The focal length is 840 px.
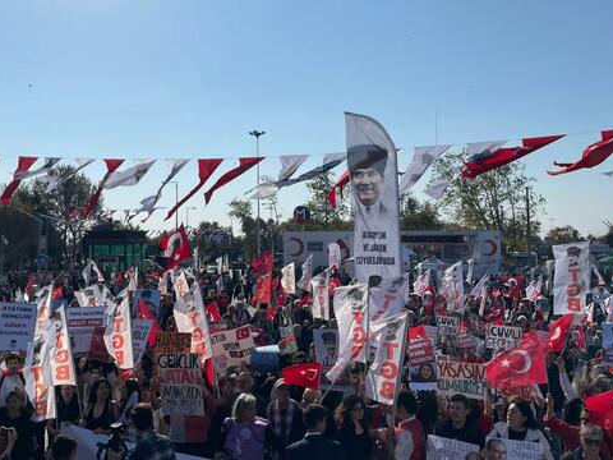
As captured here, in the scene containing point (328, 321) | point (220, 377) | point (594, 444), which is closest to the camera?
point (594, 444)

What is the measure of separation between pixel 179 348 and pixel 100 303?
7.29 metres

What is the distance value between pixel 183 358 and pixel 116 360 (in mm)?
2191

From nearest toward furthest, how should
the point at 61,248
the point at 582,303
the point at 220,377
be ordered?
the point at 220,377, the point at 582,303, the point at 61,248

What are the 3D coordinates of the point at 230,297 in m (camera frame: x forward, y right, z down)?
(29.81, -2.72, 2.40)

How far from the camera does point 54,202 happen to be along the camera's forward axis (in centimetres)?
7121

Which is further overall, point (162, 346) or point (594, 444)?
point (162, 346)

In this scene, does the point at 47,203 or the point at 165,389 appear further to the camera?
the point at 47,203

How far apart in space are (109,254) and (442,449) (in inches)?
1518

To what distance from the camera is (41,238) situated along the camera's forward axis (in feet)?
203

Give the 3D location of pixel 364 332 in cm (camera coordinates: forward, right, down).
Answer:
(857, 59, 105)

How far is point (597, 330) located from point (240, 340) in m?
8.83

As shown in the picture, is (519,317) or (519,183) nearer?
(519,317)

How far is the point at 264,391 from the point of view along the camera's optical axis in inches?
397

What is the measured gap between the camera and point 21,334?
11158mm

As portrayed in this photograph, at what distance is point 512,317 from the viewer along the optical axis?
19.0 meters

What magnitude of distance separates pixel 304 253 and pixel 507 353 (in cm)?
4062

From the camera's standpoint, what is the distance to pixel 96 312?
12.2 metres

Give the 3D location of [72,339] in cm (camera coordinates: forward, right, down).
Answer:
(1192, -337, 157)

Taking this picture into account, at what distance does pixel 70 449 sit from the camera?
6573mm

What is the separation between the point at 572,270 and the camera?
14096 millimetres

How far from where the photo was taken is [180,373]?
8.84 metres

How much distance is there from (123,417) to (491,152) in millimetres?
7464
